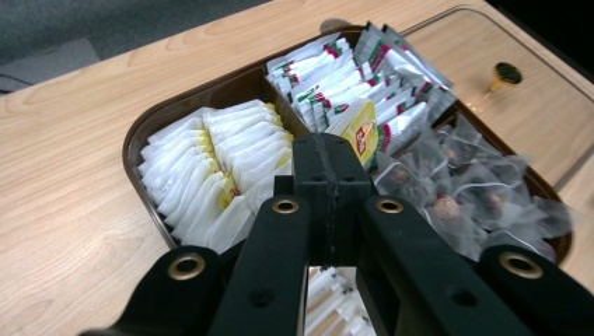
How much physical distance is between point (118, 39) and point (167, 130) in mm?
1204

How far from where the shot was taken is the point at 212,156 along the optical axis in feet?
0.781

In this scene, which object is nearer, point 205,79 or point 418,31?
point 205,79

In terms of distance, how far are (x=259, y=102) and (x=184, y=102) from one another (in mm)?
61

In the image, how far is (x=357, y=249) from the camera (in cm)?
8.8

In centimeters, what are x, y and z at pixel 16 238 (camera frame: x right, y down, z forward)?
(-20.5, 5.2, 22.1)

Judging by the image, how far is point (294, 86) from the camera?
247mm

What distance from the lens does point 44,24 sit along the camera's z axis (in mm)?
1143

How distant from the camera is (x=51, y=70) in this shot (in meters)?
1.069

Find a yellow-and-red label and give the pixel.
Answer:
(362,128)

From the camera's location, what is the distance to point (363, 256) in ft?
0.279

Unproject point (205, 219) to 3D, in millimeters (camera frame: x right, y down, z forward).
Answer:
(-63, 35, 209)

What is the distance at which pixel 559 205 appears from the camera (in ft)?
0.740

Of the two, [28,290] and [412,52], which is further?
[412,52]

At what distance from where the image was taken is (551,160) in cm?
32.8

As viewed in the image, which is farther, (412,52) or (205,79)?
(205,79)

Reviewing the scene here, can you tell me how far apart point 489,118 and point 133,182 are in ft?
1.180

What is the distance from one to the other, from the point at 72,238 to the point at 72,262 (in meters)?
0.018
